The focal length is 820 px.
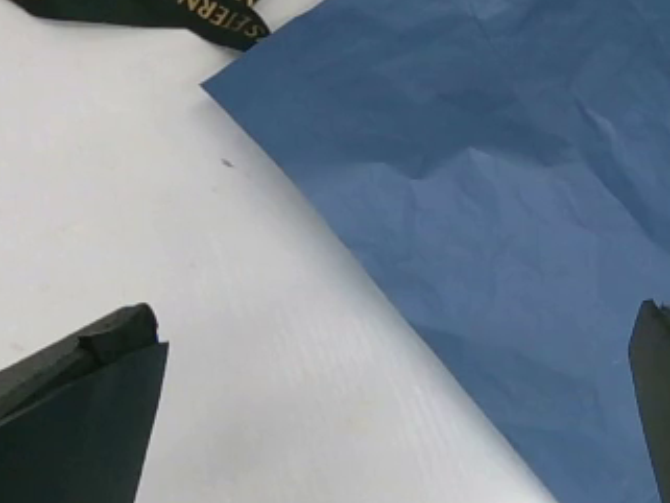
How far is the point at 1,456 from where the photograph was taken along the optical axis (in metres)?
0.09

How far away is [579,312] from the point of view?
35.9cm

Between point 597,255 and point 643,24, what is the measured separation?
0.372 feet

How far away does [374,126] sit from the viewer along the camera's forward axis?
0.36 metres

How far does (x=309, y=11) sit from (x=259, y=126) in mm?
67

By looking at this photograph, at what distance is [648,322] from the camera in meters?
0.14

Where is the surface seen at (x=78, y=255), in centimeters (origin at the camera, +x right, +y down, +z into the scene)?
(-12.0, 0.2, 39.7)

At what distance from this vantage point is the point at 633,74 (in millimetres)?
370

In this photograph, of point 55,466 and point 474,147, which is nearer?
point 55,466

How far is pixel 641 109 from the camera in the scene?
0.37 m

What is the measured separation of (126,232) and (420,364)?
151 mm

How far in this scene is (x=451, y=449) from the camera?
1.211 ft

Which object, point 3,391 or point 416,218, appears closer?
point 3,391

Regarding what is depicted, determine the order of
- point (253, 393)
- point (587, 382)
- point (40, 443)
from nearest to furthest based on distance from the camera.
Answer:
point (40, 443) < point (587, 382) < point (253, 393)

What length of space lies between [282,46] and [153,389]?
25.5 cm

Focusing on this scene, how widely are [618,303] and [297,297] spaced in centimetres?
14.7

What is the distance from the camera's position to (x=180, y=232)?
0.39 meters

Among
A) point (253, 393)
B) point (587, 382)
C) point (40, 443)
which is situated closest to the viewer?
point (40, 443)

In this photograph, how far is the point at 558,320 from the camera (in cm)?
35.9

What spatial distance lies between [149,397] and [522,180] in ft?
0.83

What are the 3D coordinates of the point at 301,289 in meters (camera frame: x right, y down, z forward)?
(-0.015, 0.017, 0.384)

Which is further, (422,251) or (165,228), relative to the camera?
(165,228)

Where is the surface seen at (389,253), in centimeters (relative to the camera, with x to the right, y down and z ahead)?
(2.4, 0.1, 35.6)
